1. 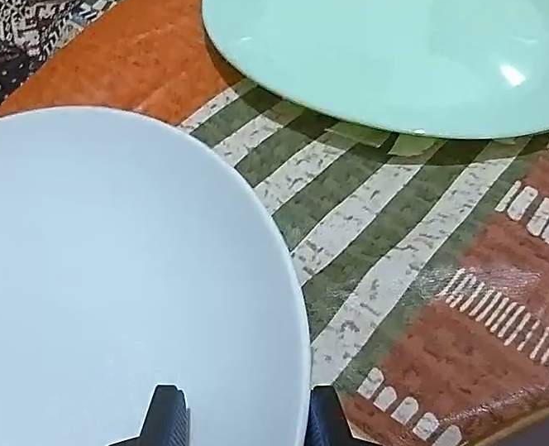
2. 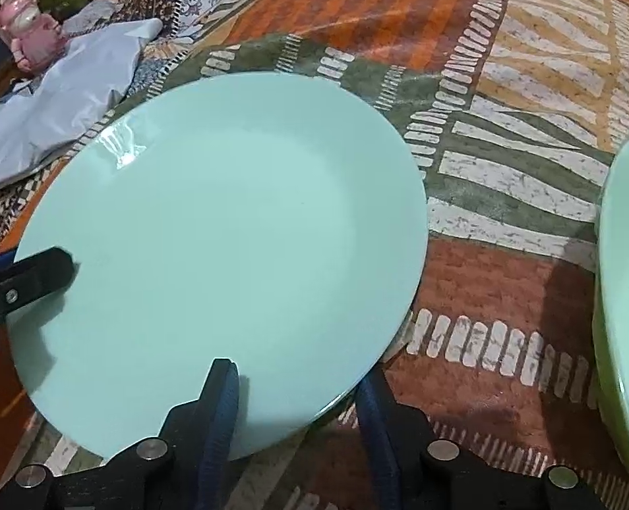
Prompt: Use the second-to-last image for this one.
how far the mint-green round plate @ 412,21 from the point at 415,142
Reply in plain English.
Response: Somewhere around 7.5 cm.

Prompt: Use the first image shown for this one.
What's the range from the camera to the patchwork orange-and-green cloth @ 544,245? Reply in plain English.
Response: It's roughly 13.4 cm from the lens.

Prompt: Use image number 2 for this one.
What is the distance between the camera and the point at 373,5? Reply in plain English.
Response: Close to 21.5 cm.

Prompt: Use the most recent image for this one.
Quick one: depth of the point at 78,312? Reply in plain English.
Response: That's 14.7 cm.

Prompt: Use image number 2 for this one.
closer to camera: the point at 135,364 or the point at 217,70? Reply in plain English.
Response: The point at 135,364, by the look of it.

